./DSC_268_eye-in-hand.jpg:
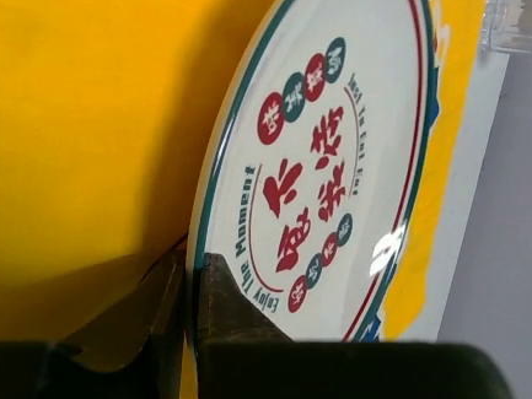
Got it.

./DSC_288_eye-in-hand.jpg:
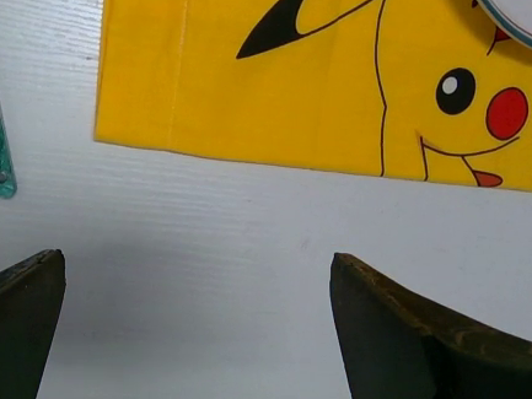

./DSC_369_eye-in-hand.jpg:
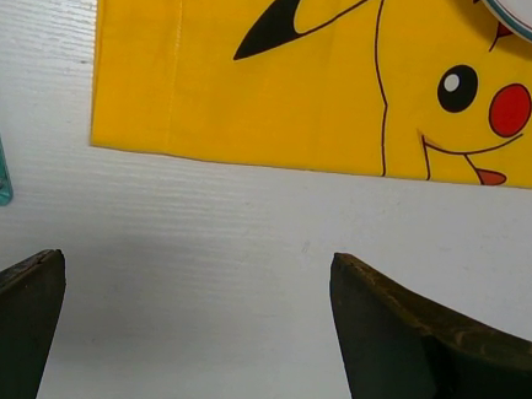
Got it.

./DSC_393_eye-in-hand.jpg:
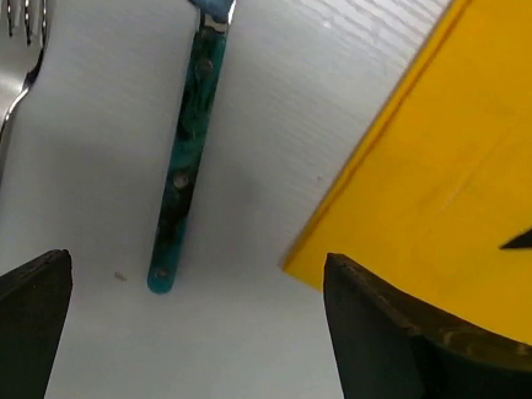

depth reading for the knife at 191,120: 18.4 centimeters
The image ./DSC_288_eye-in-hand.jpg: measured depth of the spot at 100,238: 27.6 centimeters
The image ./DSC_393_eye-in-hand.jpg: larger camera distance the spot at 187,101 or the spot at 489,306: The spot at 489,306
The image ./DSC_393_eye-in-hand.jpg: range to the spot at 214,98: 18.6 centimeters
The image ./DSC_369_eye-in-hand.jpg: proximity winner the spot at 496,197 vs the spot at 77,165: The spot at 77,165
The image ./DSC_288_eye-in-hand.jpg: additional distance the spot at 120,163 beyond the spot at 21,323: 16.0 centimeters
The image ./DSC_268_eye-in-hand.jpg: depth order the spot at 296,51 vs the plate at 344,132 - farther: The plate at 344,132
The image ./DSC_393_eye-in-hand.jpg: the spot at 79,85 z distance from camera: 18.3 centimeters
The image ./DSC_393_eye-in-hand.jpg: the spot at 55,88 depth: 18.3 centimeters
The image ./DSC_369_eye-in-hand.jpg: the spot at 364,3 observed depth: 29.3 centimeters
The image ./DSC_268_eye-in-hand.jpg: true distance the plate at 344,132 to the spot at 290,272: 6.9 centimeters
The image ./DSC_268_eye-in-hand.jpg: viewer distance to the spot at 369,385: 3.3 centimeters
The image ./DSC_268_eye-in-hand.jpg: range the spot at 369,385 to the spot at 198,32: 11.9 centimeters
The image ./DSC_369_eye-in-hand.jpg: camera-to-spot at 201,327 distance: 30.2 centimeters
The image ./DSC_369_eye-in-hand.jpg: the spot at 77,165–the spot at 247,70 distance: 11.0 centimeters
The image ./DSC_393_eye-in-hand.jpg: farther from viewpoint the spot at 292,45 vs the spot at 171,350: The spot at 171,350
